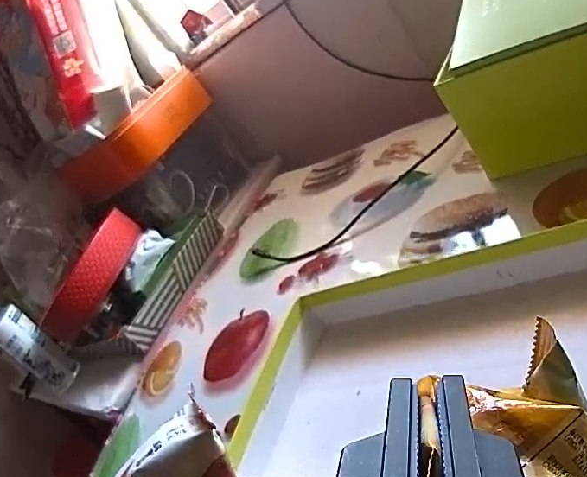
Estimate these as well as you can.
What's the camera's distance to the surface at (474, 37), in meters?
0.361 m.
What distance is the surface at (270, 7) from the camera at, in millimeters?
That's 702 mm.
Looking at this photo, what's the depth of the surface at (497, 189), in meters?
Estimated at 0.398 m.
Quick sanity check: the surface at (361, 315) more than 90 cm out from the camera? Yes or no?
no
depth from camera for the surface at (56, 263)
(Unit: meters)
Looks like 0.844 m.
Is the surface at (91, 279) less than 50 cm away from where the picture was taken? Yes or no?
no
